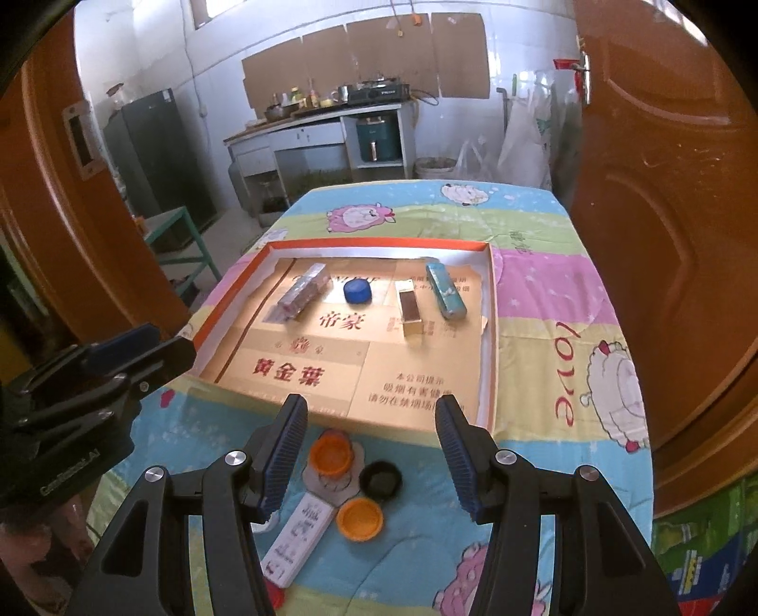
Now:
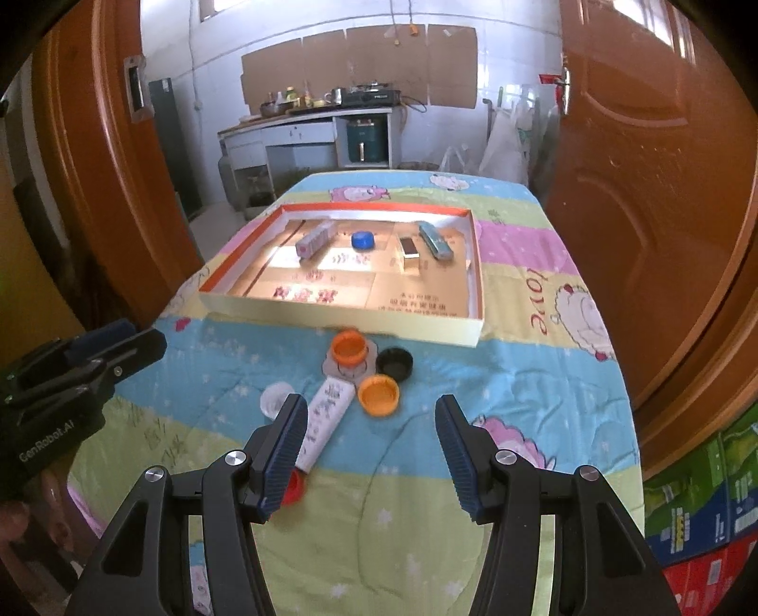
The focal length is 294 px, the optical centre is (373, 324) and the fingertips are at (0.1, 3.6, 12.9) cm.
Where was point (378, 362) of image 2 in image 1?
[362, 478]
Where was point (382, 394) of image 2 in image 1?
[365, 517]
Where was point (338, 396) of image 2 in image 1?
[316, 518]
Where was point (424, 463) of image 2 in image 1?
[406, 591]
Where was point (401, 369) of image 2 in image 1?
[390, 481]
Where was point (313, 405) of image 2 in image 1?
[290, 525]
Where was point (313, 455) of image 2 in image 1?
[291, 575]
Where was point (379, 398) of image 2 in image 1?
[361, 521]
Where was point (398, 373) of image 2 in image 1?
[387, 486]
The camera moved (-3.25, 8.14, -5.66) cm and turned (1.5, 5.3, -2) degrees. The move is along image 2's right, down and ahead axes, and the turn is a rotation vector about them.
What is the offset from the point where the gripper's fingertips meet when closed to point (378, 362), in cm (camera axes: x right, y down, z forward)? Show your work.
In image 1: (362, 478)
Lens distortion: too large to triangulate
Depth ≈ 23.7 cm
Right of the camera = (x - centre x) · depth / focal length = (378 - 373) · 23.7 / 294 = 0.4 cm
Down from the camera = (y - centre y) · depth / focal length = (362 - 324) · 23.7 / 294 = 3.1 cm
From the fingertips = (right, down, depth) - fingertips = (0.4, 3.1, 23.7) - (0.1, 3.6, 12.9) = (0.3, -0.5, 10.8) cm
Between the fingers? no
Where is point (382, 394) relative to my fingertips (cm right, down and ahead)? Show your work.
In image 1: (365, 517)
Lens distortion: too large to triangulate
Depth ≈ 21.9 cm
Right of the camera = (x - centre x) · depth / focal length = (382 - 373) · 21.9 / 294 = 0.7 cm
Down from the camera = (y - centre y) · depth / focal length = (394 - 324) · 21.9 / 294 = 5.2 cm
From the fingertips = (right, down, depth) - fingertips = (0.7, 5.2, 21.9) - (0.1, 3.6, 12.9) = (0.6, 1.6, 9.0) cm
Between the fingers? no
